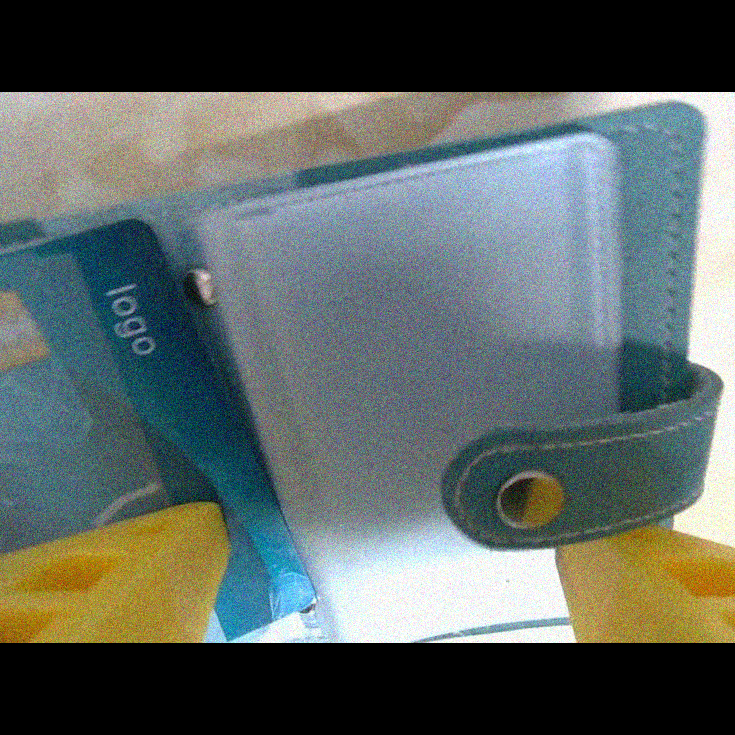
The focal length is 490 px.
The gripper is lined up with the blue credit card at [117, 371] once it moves 1.6 inches left and 1.5 inches up.
